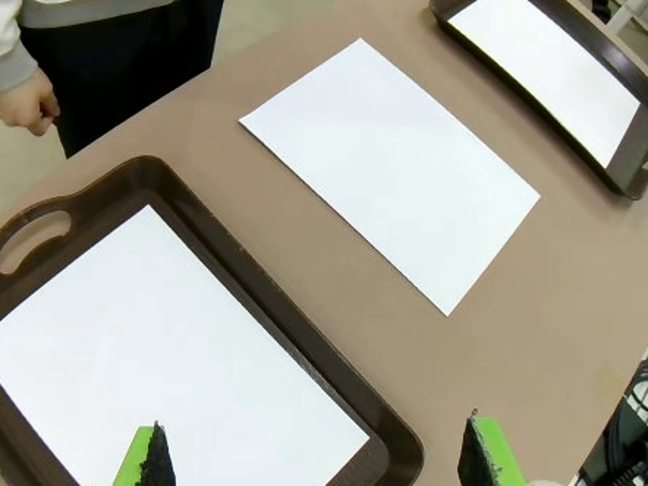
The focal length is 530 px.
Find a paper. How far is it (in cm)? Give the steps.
Position in the image: (380, 150)
Endpoints: (303, 77), (495, 257)
Apparent span = sqrt((495 - 303)^2 + (257 - 77)^2) = 263 px
Actual span: about 29.5 cm
Distance from the camera = focal length * actual span / apparent span = 530 * 29.5 / 263 = 59.4 cm
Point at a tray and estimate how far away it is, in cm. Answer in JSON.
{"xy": [383, 470], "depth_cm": 44.2}
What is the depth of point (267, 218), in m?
0.511
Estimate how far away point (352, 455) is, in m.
0.442
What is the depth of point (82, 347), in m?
0.429
